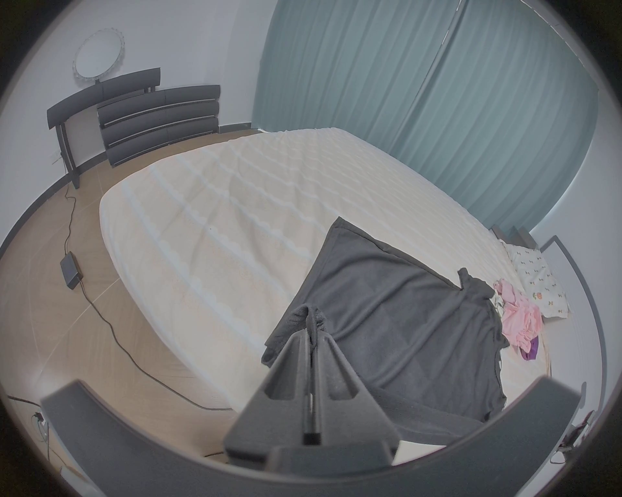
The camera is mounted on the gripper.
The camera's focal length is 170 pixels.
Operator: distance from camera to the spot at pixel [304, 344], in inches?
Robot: 3
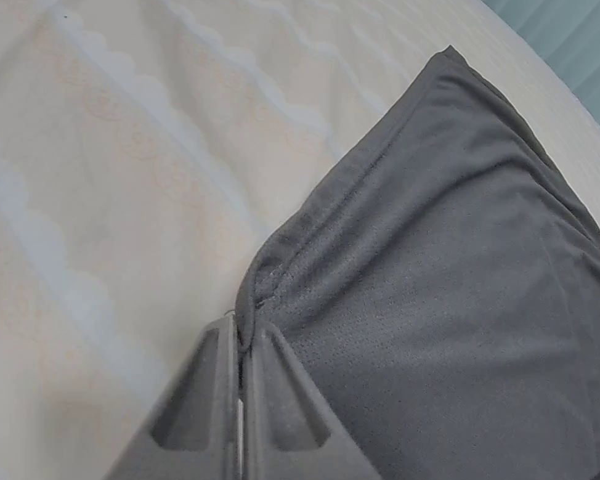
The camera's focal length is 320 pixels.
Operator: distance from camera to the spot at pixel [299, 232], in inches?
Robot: 5
